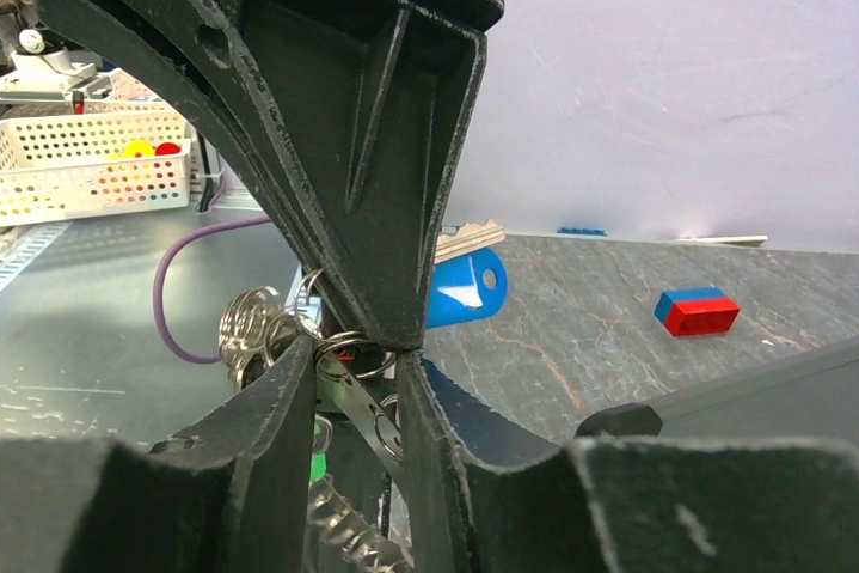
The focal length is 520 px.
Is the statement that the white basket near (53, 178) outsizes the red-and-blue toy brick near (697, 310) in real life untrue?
No.
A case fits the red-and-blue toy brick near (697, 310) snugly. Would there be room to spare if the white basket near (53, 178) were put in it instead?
No.
